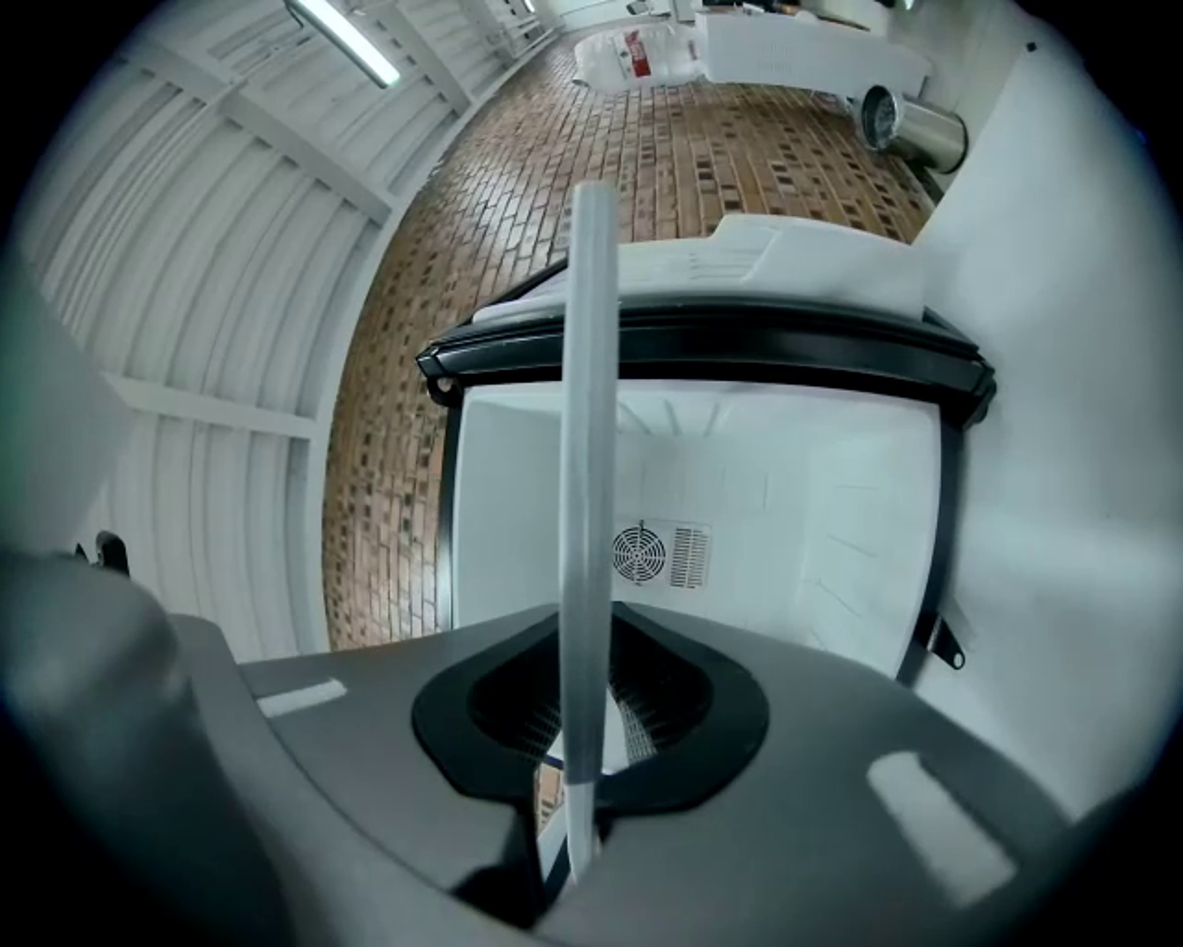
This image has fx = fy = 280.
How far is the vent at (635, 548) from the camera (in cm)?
42.5
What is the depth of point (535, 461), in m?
0.356
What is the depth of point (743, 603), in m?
0.350
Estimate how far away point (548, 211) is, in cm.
71.0
